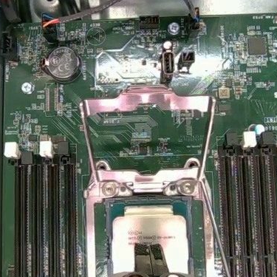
Q1. What's the depth to the spot at (33, 153)? Roughly is fine. Tell me briefly.
A1. It's about 0.17m away.

Q2. Not the pixel distance, the real one: how far is the motherboard at (118, 63) from the spot at (116, 266)? Roughly is fine. Tell me briefly.
A2. They're about 0.12m apart.

Q3. Less than 0.4m from the camera: is that where the motherboard at (118, 63) is? True or false?
A3. true

Q4. Give me the range from the camera to the spot at (134, 219). Roughly is fine. Tell me briefly.
A4. 0.17m or so.

